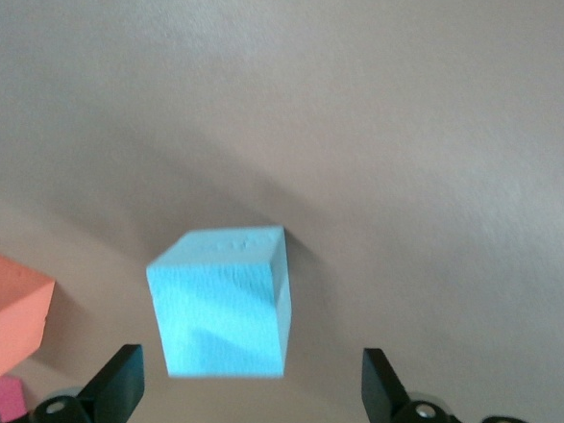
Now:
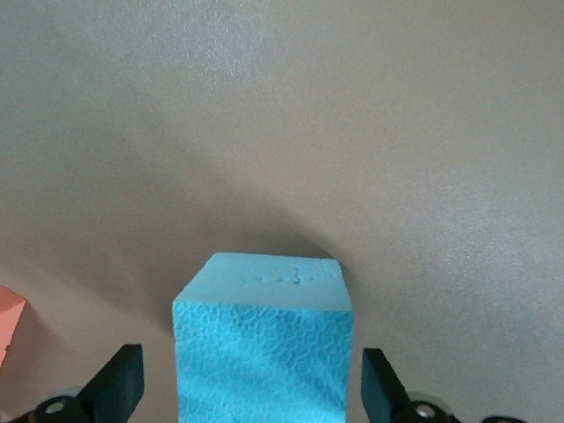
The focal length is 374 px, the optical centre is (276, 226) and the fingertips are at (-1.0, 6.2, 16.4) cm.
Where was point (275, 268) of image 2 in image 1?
[230, 238]
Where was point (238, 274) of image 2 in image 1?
[200, 245]
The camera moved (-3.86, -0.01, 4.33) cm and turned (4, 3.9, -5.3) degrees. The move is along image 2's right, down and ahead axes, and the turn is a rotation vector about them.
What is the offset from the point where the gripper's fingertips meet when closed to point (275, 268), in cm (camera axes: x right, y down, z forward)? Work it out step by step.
In image 1: (230, 238)
Lens distortion: small
With the camera's turn undone = (230, 238) rotated by (-4, -3.9, 5.3) degrees = (202, 259)
Disparity in x = 202 − 275 = -73 px
Pixels from centre = 202 − 276 = -74 px
Depth = (focal length × move right − pixels from centre × move ahead) ÷ disparity = (374 × (-3.86) − (-74) × 4.33) ÷ (-73) = (-1443.64 − (-320.42)) ÷ (-73) = -1123.22 ÷ (-73) = 15.4 cm
Right of the camera = (x − centre x) × depth ÷ focal length = (275 − 276) × 15.4 ÷ 374 = 0.0 cm
Down from the camera = (y − centre y) × depth ÷ focal length = (268 − 226) × 15.4 ÷ 374 = 1.7 cm
Offset = (right, down, depth) − fingertips = (0.0, 1.7, 15.4) − (-1.0, 6.2, 16.4) = (1.0, -4.5, -1.0) cm
Would the fingertips close on that exact spot? no
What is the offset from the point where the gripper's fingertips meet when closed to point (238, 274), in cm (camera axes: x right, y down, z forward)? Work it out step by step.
In image 1: (200, 245)
Lens distortion: small
With the camera's turn undone = (200, 245) rotated by (-4, -3.9, 5.3) degrees = (170, 263)
Disparity in x = 170 − 238 = -68 px
Pixels from centre = 170 − 276 = -106 px
Depth = (focal length × move right − pixels from centre × move ahead) ÷ disparity = (374 × (-3.86) − (-106) × 4.33) ÷ (-68) = (-1443.64 − (-458.98)) ÷ (-68) = -984.66 ÷ (-68) = 14.5 cm
Right of the camera = (x − centre x) × depth ÷ focal length = (238 − 276) × 14.5 ÷ 374 = -1.5 cm
Down from the camera = (y − centre y) × depth ÷ focal length = (274 − 226) × 14.5 ÷ 374 = 1.9 cm
Offset = (right, down, depth) − fingertips = (-1.5, 1.9, 14.5) − (-1.0, 6.2, 16.4) = (-0.5, -4.3, -1.9) cm
Would the fingertips close on that exact spot? no
